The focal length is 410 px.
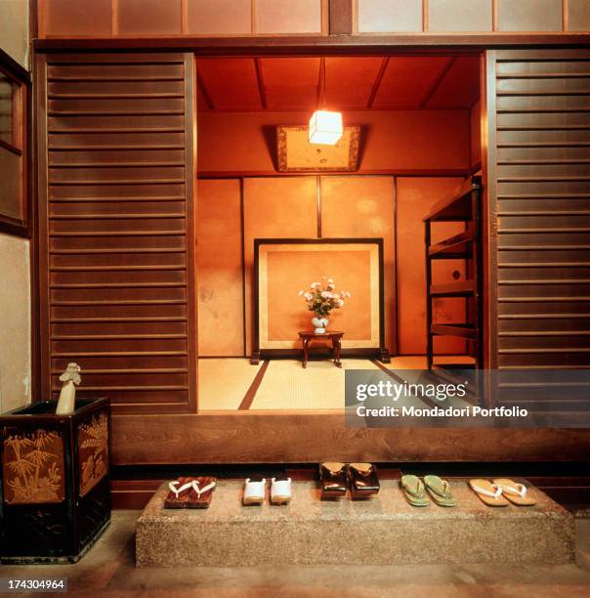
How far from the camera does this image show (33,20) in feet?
7.88

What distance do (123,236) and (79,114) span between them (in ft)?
2.55

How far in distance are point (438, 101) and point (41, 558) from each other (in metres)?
5.46

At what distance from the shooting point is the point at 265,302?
499 cm

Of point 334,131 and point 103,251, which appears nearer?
point 103,251

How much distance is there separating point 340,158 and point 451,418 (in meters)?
3.64

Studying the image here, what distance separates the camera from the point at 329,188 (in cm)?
517

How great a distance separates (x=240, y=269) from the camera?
17.3 feet

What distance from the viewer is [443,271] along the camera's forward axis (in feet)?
17.0

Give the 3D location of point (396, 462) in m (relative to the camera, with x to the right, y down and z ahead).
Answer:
(0.61, 0.99, 2.48)

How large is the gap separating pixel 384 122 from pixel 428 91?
679mm

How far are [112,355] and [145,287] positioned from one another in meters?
0.45

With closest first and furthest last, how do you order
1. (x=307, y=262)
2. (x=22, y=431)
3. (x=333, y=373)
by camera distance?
(x=22, y=431) → (x=333, y=373) → (x=307, y=262)

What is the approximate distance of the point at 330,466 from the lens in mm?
2234

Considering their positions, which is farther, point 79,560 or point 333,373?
point 333,373

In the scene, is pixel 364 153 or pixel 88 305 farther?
pixel 364 153

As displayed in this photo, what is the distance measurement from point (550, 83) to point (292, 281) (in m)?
3.23

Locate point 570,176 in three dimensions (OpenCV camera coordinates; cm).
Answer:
(164, -73, 243)

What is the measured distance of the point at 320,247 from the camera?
501cm

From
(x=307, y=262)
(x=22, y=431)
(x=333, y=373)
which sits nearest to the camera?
(x=22, y=431)

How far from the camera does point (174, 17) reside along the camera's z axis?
243 cm

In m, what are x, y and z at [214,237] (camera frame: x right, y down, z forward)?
(-1.03, -0.78, 5.24)

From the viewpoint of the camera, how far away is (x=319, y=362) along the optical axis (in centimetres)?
469
